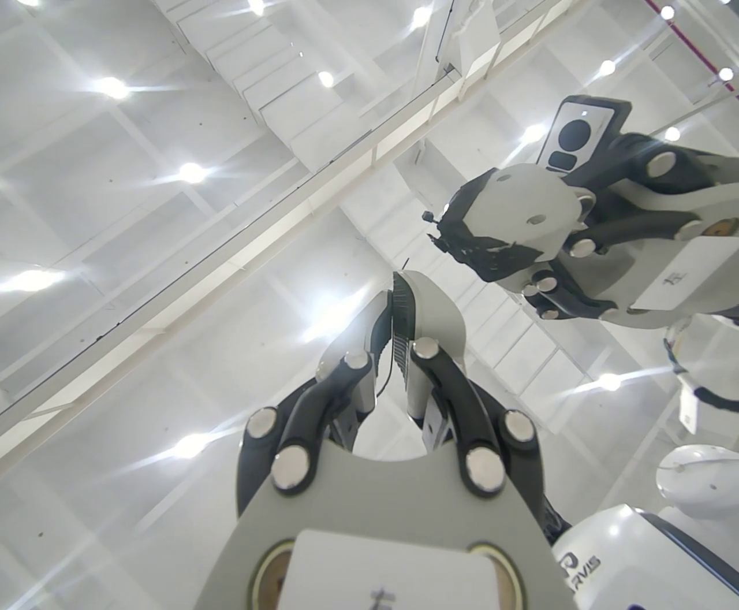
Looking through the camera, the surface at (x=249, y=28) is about 2.99 m away.
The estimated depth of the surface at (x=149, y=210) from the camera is 2.75 m.
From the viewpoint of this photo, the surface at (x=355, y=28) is 3.50 m away.
